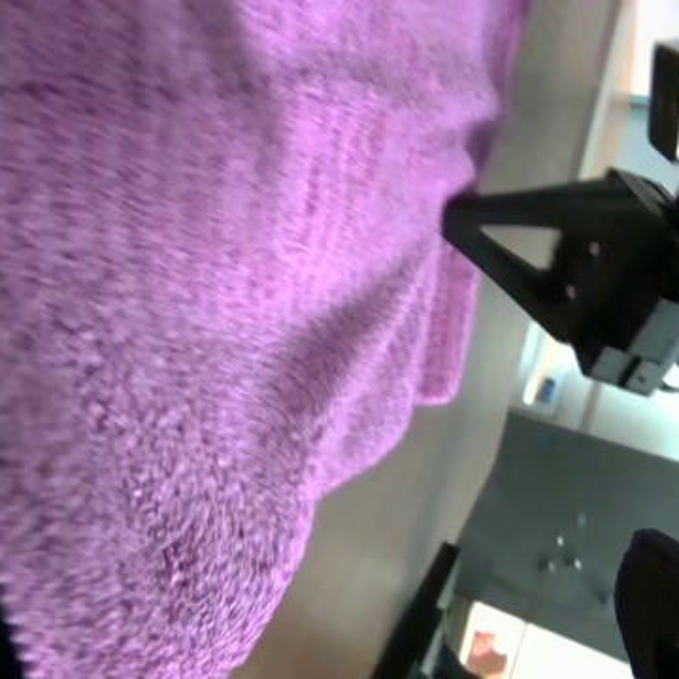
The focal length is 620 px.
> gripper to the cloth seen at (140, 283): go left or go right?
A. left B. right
A
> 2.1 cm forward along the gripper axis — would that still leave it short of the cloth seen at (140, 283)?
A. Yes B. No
A
